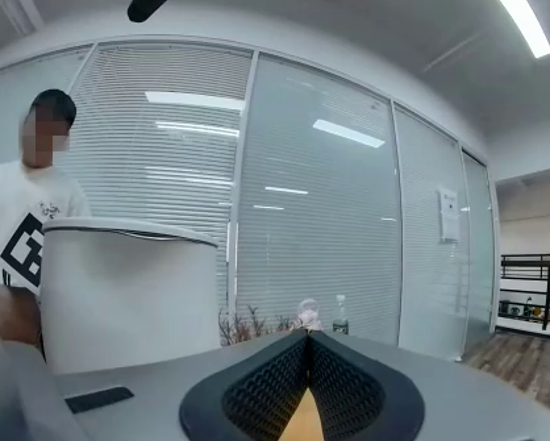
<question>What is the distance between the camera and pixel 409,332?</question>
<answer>About 107.8 cm.</answer>
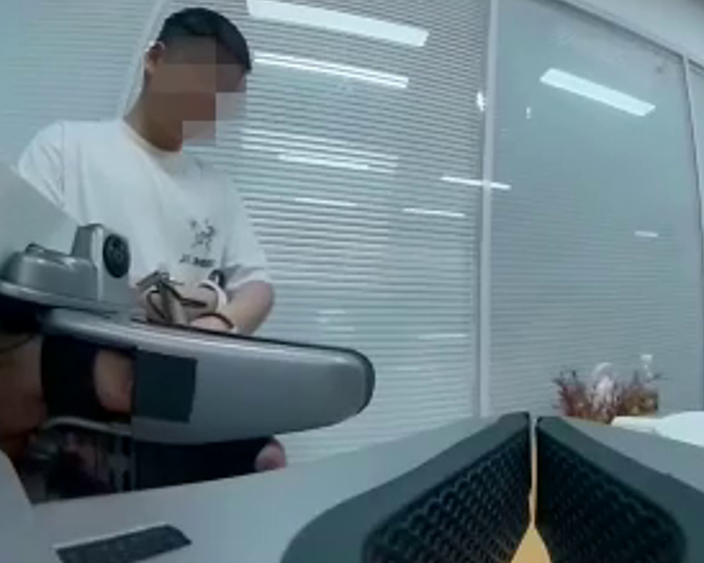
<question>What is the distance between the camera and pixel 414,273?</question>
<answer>About 112.7 cm.</answer>
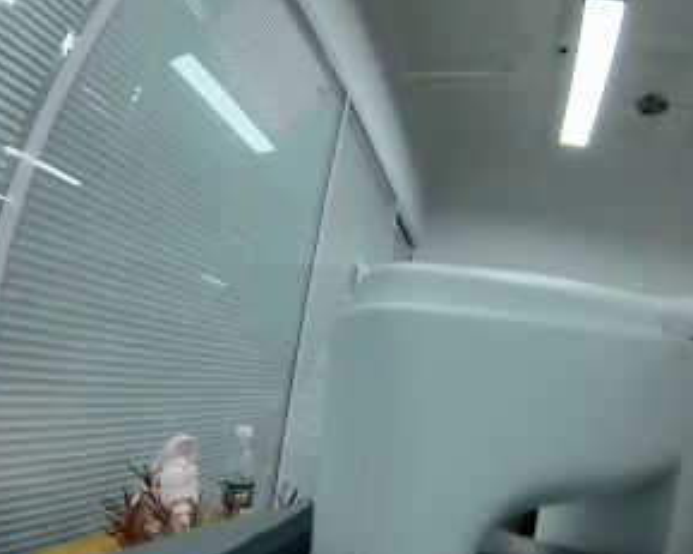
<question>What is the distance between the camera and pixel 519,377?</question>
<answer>About 6.0 cm.</answer>
